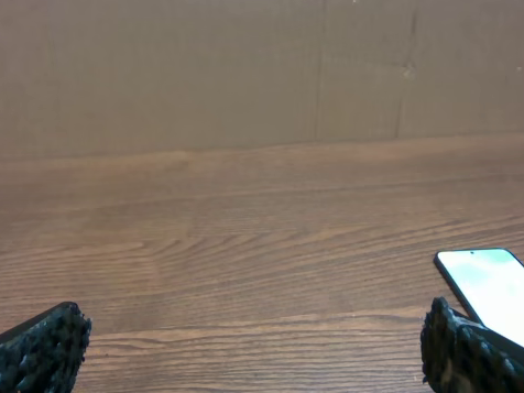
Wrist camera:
the phone horizontal side vs hand:
right
forward gap from the gripper tips along the tool axis to the phone (cm):
16
